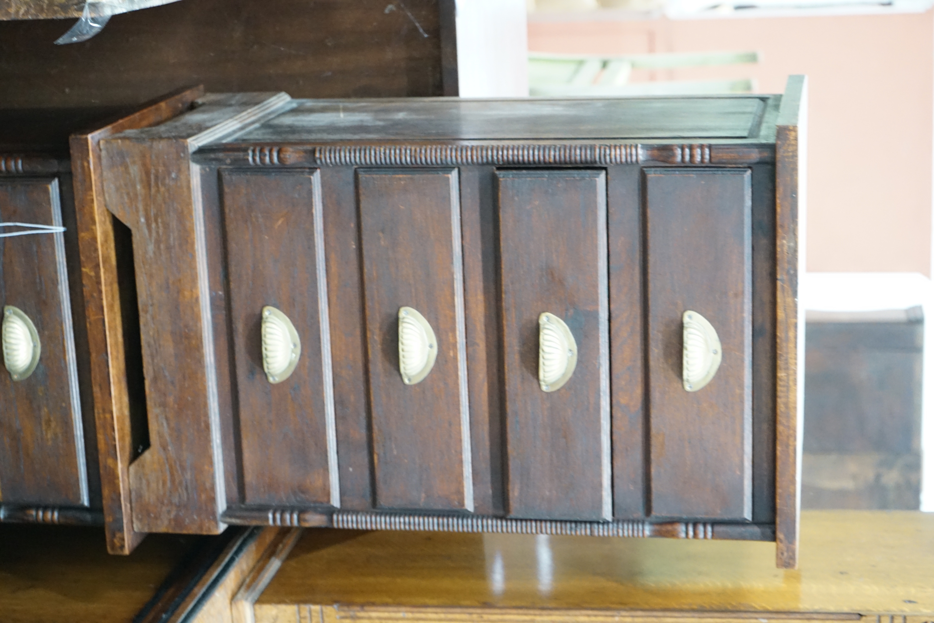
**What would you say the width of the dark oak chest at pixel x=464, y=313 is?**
~0.50 metres

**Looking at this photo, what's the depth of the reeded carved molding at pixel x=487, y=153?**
~1.78 metres

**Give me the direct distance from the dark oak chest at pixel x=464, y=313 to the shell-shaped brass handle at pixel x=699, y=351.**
~0.28 metres

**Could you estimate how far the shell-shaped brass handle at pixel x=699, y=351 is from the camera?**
~1.78 metres

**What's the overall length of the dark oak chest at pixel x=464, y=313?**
~0.78 metres

